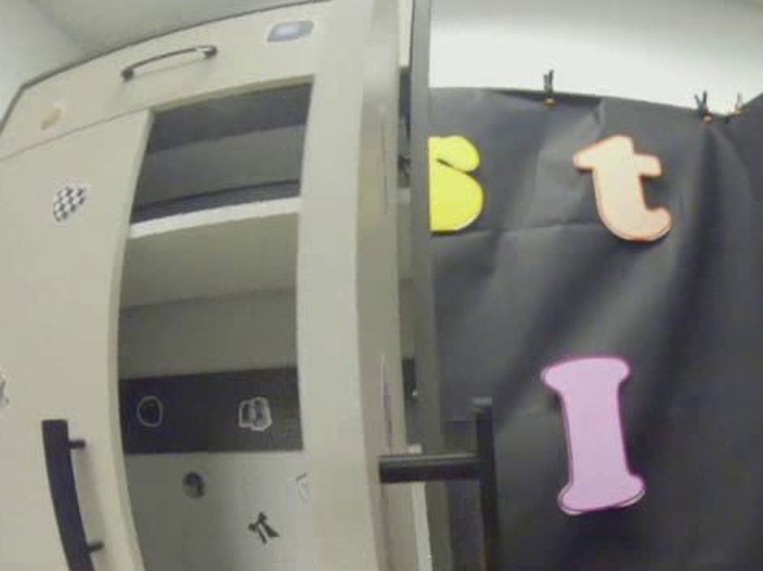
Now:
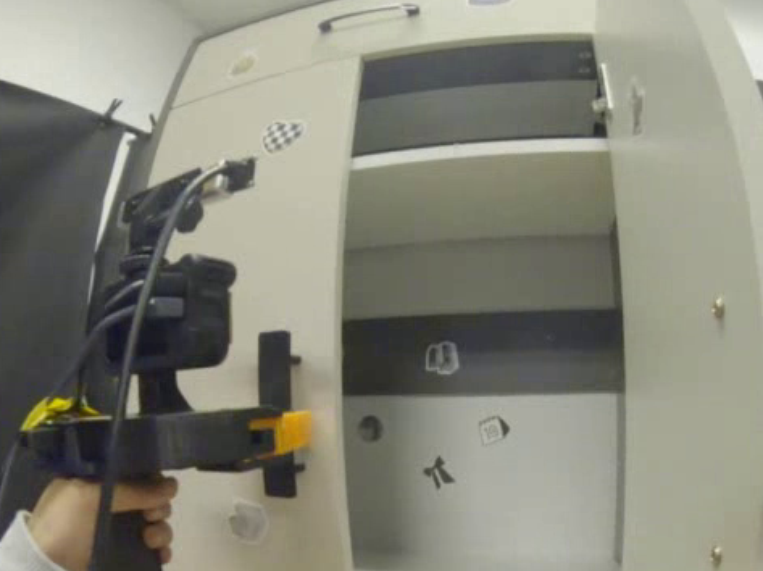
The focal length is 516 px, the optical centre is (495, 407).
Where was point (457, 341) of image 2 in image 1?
[268, 396]
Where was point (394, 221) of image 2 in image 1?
[194, 276]
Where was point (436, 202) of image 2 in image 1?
[224, 260]
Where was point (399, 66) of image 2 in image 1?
[189, 116]
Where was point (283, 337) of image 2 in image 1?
[62, 426]
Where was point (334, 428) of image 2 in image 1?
[121, 511]
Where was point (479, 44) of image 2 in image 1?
[266, 88]
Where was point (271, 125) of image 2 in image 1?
[61, 189]
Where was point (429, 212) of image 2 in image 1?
[222, 268]
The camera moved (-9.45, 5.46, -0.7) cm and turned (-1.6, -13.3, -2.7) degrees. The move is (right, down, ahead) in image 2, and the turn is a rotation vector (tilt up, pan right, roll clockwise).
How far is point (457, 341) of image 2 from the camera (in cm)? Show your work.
Same point in image 1: (268, 396)
Lens distortion: too large to triangulate
Estimated depth ≈ 69.2 cm
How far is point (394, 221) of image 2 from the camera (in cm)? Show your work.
Same point in image 1: (194, 276)
Lens distortion: too large to triangulate
Estimated depth ≈ 57.4 cm
